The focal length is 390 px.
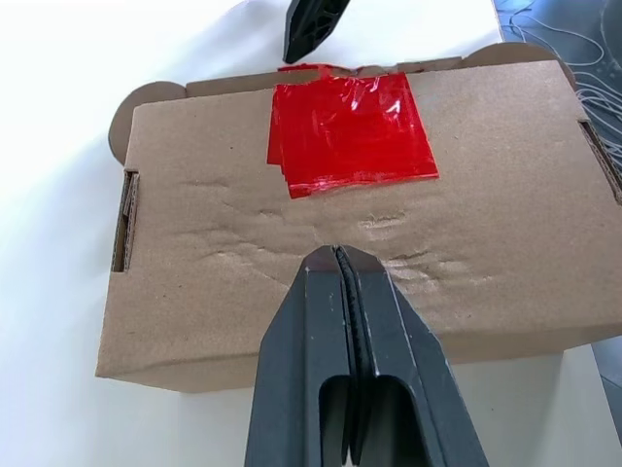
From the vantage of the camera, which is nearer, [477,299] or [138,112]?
[477,299]

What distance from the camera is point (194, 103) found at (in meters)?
0.14

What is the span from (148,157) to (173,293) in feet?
0.17

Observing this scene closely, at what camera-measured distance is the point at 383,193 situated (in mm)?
118

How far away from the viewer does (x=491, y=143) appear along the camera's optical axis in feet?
0.41

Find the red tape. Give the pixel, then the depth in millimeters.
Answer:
(350,131), 128 millimeters

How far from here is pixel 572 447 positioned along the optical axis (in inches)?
5.18

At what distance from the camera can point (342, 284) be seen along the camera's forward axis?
7.3cm

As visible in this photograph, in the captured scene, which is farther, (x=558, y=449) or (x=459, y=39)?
(x=459, y=39)

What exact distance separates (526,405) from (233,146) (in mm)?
137

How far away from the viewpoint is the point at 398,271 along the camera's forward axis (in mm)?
106

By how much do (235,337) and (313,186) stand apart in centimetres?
5.1

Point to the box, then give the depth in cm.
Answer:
(244, 264), 11.0 cm

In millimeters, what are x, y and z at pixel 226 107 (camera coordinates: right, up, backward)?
(-30, 46, -138)

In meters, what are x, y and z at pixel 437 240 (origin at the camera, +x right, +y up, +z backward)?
(0.036, -0.002, -0.110)

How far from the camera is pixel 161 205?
0.12 m

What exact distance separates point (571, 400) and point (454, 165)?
0.10 meters

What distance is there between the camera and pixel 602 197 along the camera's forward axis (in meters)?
0.11

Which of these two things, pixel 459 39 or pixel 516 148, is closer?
pixel 516 148
